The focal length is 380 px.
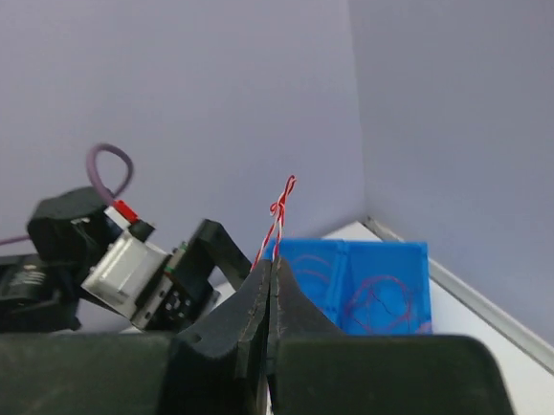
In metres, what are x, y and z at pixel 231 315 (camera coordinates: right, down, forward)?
(-0.011, 0.025, 0.089)

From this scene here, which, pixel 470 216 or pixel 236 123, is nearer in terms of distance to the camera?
pixel 470 216

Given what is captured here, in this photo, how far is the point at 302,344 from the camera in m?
0.033

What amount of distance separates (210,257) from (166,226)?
1.434 feet

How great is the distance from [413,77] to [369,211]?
0.393 metres

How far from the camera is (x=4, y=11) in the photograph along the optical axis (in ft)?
1.699

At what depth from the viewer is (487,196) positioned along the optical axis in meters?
0.600

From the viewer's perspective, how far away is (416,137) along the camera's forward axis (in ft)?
2.305

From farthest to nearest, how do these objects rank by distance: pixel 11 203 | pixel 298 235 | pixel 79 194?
pixel 298 235
pixel 11 203
pixel 79 194

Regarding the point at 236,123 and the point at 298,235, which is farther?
the point at 298,235

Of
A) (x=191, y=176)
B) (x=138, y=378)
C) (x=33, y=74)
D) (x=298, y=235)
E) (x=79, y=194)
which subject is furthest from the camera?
(x=298, y=235)

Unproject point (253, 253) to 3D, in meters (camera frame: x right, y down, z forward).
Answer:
(-0.055, 0.108, 0.876)

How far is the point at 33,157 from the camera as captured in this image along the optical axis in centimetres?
60.3

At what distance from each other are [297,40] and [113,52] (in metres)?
0.320

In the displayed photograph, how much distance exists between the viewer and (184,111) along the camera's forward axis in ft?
2.213

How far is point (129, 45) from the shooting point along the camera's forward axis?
596mm

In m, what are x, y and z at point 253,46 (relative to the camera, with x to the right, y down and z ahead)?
(-0.042, -0.286, 0.678)

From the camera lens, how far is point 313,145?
0.823m

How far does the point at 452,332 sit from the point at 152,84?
2.171ft

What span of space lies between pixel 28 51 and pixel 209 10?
27.3cm

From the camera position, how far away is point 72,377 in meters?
0.032

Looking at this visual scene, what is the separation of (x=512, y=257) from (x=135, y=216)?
1.923ft

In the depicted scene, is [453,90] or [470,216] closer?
[453,90]
